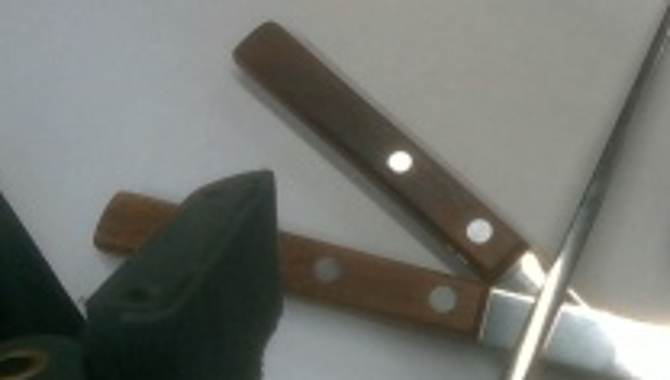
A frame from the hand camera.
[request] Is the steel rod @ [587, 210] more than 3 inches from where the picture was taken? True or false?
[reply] true
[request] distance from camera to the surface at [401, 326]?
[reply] 6.2 inches
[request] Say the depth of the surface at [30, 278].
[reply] 9.9 inches
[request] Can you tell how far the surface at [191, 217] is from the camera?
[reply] 3.5 inches
